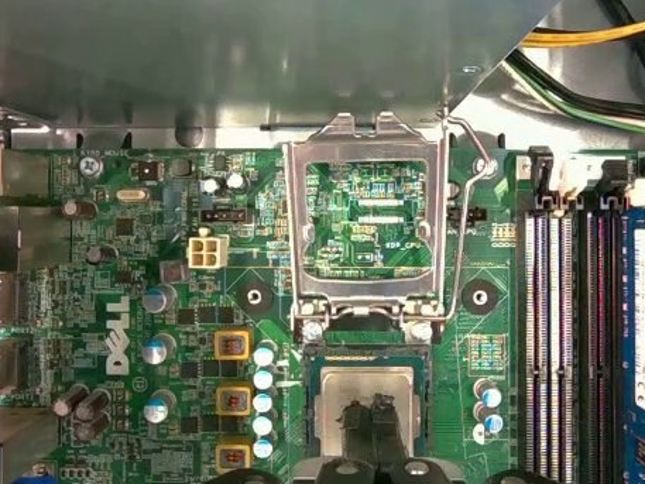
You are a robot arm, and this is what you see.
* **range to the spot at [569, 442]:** 18.4 centimeters.
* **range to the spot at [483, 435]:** 18.7 centimeters.
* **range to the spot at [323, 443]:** 18.1 centimeters.
